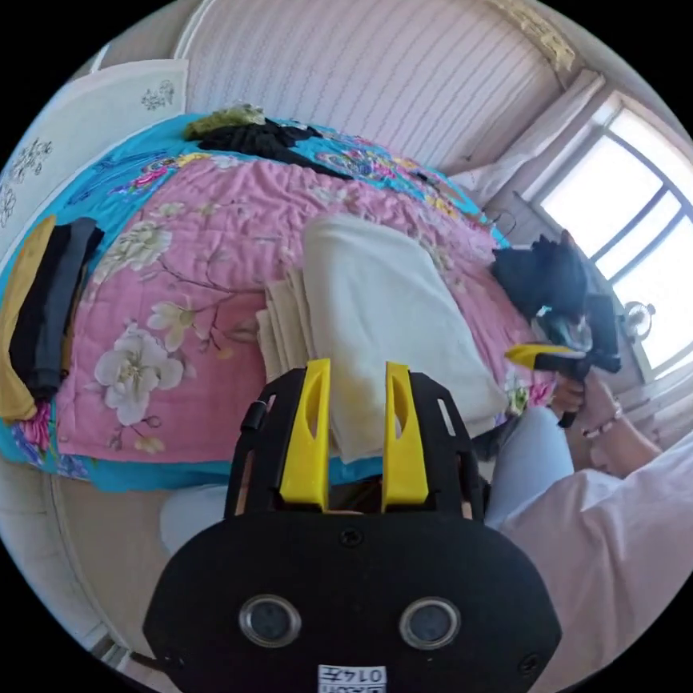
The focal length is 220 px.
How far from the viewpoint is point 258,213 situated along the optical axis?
1.726ft

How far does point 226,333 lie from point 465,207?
1981 mm

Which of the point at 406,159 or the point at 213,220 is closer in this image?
the point at 213,220

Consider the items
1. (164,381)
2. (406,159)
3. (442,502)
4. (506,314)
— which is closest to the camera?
(442,502)

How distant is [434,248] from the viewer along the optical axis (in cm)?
79.6

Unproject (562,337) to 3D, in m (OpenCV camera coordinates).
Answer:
(0.943, -0.058, 0.709)

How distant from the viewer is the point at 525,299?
0.819m

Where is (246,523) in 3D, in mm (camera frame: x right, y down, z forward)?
(-28, 46, 45)

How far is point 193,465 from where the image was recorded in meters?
0.267

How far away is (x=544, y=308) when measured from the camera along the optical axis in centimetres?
82.6

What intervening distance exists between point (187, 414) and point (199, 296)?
0.662 ft

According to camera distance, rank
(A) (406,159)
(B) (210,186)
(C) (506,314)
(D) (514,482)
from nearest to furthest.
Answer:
(D) (514,482) < (B) (210,186) < (C) (506,314) < (A) (406,159)

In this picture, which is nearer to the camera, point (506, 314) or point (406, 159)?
point (506, 314)

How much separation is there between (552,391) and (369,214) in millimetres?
1076

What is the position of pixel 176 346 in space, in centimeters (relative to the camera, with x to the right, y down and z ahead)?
(-26.8, -0.5, 29.9)

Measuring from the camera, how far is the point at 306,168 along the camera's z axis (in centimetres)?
80.3

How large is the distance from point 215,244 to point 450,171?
2.809 metres

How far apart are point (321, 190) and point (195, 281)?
0.578 metres

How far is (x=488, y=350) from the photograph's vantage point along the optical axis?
1.907 feet

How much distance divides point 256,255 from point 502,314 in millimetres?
844

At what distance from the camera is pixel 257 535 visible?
0.043 metres

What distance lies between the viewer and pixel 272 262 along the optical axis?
44.6 cm

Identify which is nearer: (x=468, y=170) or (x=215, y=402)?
(x=215, y=402)
